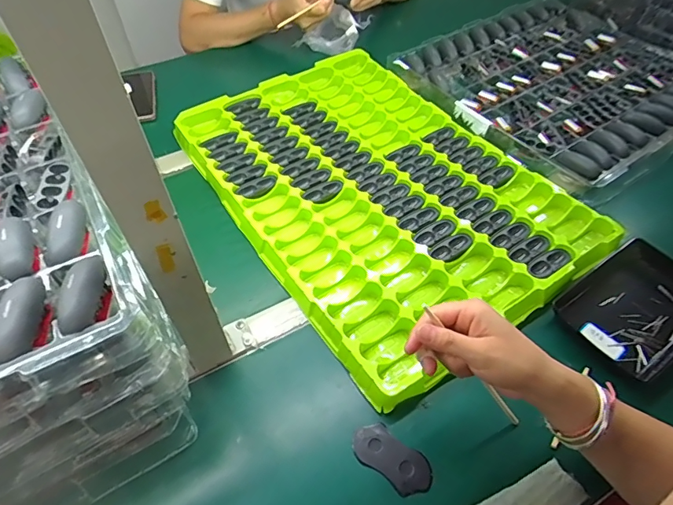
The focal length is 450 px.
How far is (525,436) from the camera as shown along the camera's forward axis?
452 mm

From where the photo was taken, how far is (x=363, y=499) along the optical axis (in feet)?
1.37

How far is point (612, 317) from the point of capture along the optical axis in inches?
21.03

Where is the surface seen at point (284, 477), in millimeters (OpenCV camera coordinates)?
(-50, 216, 432)

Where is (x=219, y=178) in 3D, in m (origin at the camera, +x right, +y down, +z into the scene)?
(-0.171, -0.109, 0.660)

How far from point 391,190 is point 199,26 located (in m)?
0.60

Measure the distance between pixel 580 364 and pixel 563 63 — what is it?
60.6 centimetres

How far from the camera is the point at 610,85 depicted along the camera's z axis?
800 millimetres

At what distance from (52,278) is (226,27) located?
75.8cm

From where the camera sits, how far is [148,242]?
1.094 feet

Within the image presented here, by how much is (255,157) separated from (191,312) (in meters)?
0.35

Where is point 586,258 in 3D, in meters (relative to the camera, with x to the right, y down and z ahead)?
(0.306, 0.007, 0.549)

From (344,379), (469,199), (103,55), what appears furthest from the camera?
(469,199)

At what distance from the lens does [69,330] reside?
1.026ft

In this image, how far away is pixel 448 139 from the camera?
72.4 cm

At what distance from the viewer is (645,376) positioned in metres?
0.49

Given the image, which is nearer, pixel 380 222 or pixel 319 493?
pixel 319 493

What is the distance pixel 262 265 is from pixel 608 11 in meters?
0.88

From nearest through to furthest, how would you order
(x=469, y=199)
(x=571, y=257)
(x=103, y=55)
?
(x=103, y=55), (x=571, y=257), (x=469, y=199)

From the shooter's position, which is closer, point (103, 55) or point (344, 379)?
point (103, 55)

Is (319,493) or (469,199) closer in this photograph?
(319,493)

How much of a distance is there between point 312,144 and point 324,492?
19.36 inches

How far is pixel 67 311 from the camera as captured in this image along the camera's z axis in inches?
12.42
